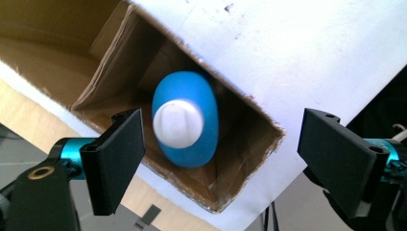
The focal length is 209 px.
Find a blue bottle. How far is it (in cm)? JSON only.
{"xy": [186, 126], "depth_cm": 13.3}
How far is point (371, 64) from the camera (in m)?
0.306
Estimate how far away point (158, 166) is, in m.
0.179
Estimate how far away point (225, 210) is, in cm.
37.0
